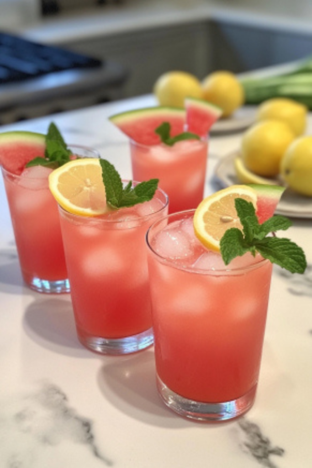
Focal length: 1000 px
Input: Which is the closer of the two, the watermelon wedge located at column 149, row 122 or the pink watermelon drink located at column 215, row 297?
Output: The pink watermelon drink
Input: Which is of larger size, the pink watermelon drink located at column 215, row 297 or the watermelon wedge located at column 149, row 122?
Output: The pink watermelon drink
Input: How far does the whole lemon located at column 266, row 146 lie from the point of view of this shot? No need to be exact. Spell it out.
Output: Ninety-eight centimetres
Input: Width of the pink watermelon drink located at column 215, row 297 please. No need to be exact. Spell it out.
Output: Eight centimetres
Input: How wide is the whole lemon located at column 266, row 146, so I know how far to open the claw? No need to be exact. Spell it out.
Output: Six centimetres
